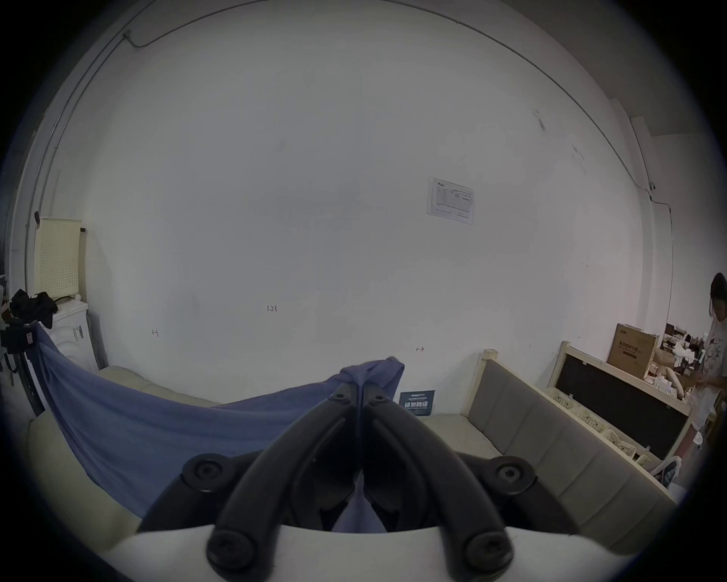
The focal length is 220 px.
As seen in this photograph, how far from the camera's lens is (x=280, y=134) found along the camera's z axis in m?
0.66

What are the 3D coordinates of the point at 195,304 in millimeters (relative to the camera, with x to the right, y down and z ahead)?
(-692, 54, 711)

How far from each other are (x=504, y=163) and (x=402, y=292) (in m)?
0.86

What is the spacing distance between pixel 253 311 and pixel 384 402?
79.4cm

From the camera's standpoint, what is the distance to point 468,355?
91.5 cm

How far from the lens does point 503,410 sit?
64.0cm

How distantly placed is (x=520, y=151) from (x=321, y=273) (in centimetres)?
124.3

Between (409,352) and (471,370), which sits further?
(471,370)

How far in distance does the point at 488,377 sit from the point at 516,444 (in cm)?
32.5

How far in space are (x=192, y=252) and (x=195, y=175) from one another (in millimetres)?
333

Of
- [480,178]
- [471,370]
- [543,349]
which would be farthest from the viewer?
[543,349]

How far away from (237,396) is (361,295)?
71.3cm

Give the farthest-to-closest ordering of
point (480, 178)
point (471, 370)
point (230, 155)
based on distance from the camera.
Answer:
1. point (471, 370)
2. point (480, 178)
3. point (230, 155)

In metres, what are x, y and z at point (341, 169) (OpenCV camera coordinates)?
(-0.082, -0.456, 0.725)

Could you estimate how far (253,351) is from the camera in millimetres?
770

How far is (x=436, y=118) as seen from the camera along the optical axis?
732 mm

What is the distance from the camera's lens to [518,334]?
3.130 feet

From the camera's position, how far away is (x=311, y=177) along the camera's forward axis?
0.71 metres

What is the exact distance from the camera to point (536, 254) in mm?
907

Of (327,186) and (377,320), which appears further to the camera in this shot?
(377,320)

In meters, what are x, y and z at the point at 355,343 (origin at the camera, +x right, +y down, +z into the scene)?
(-0.033, 0.202, 0.826)

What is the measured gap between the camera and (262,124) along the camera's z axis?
0.64 meters

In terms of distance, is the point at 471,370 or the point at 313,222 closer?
the point at 313,222
